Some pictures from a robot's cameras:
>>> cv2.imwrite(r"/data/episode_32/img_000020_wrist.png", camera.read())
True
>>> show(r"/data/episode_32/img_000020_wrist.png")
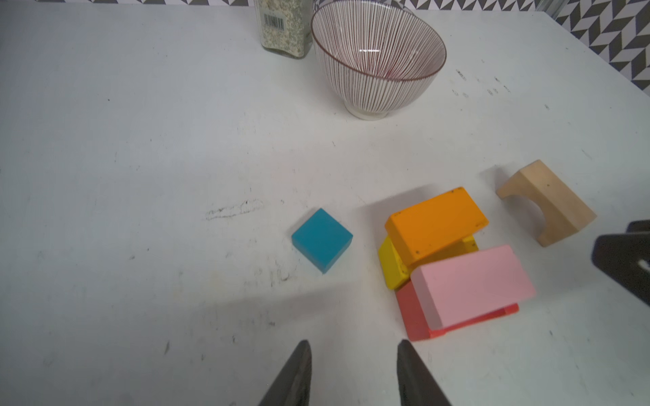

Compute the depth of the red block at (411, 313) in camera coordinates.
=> Roughly 13.6 centimetres from the viewpoint.
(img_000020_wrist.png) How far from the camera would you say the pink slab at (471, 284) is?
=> Around 12.0 centimetres.
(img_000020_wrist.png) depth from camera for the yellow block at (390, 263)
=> 14.6 centimetres, roughly.
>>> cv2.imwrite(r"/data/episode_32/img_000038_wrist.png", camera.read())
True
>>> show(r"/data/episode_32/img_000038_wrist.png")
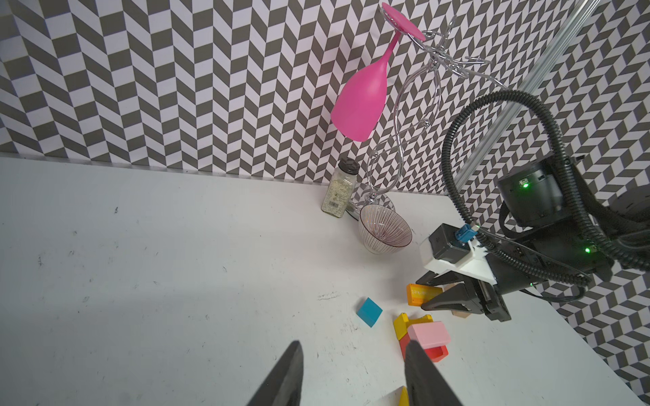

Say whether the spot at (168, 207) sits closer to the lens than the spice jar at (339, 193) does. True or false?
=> true
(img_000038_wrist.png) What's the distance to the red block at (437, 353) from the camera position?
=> About 33.6 centimetres from the camera.
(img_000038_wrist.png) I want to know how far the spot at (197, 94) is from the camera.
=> Estimated at 38.1 centimetres.
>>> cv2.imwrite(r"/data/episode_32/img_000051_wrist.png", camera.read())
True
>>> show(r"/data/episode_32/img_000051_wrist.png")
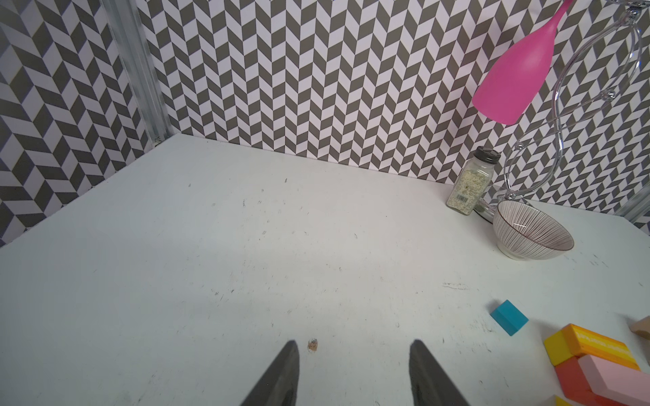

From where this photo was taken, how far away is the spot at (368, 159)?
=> Estimated at 54.1 centimetres.
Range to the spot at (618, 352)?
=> Maybe 23.8 centimetres.
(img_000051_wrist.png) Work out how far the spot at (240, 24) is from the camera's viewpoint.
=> 39.2 centimetres or so.
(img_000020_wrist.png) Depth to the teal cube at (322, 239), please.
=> Looks like 15.0 centimetres.
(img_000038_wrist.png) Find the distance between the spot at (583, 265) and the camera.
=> Depth: 23.5 centimetres.
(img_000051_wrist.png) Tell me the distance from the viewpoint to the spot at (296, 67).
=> It's 42.9 centimetres away.
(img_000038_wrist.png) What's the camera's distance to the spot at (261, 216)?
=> It's 42.1 centimetres away.
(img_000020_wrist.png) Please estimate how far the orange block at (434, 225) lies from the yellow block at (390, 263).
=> Looks like 3.5 centimetres.
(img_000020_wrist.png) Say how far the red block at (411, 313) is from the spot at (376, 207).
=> Best guess: 8.0 centimetres.
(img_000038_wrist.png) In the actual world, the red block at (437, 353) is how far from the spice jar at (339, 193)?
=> roughly 30.7 centimetres
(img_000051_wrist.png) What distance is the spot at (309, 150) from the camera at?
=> 52.3 centimetres.
